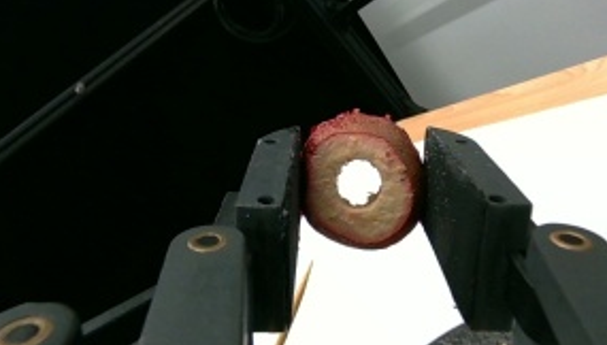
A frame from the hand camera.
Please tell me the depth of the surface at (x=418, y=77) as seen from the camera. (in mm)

Close to 1791mm.

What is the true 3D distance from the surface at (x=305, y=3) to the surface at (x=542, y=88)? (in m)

I'd say 1.173m.

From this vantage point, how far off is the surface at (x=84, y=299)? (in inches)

Depth: 50.5in.

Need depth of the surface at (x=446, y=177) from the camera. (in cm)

About 8.9cm from the camera.

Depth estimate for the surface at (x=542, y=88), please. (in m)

I'd say 0.443m.

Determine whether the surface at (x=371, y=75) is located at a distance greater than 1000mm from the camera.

yes

